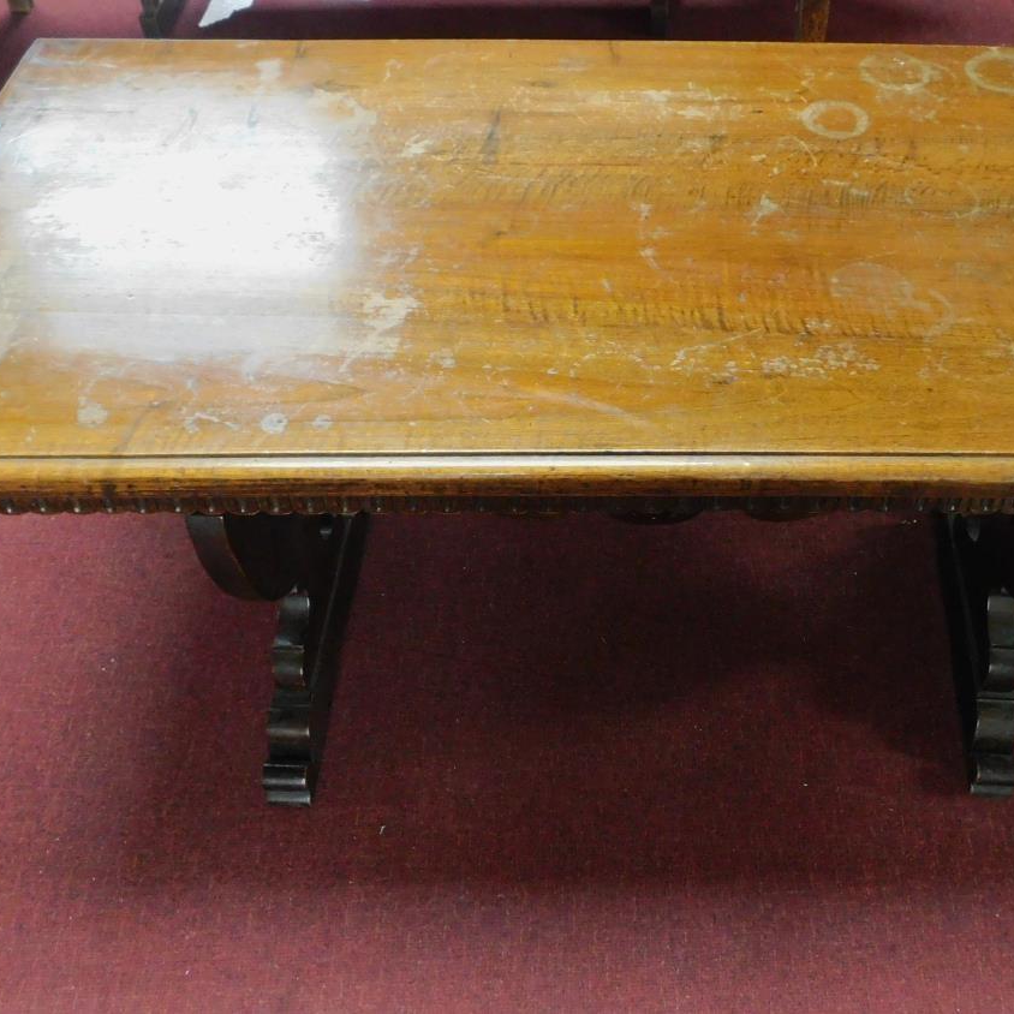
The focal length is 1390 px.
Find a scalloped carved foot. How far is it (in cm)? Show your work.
Pixel: (302, 624)
Edges: (280, 519), (309, 804)
Apparent span = sqrt((309 - 280)**2 + (804 - 519)**2) = 286 px
Real span ~ 32.4 cm
Distance from the camera = focal length * real span / apparent span = 1390 * 32.4 / 286 = 157.5 cm
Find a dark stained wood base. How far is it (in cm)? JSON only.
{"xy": [334, 577], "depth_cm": 170.4}
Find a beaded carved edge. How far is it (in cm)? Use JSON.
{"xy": [669, 508], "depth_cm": 120.8}
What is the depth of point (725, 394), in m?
1.19
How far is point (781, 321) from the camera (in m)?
1.26
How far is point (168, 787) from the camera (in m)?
1.58
